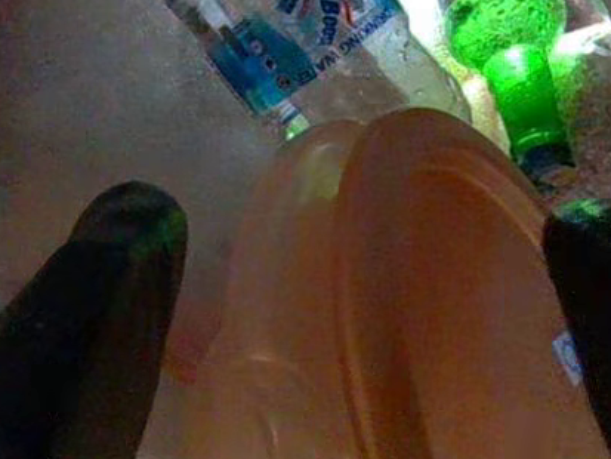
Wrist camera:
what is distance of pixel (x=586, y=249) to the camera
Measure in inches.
3.4 in or so.
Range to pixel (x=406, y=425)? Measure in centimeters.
Approximately 8.9 cm.
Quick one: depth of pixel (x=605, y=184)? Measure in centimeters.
Approximately 31.4 cm.
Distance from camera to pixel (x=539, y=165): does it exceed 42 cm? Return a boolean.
false
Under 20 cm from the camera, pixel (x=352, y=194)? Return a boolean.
true
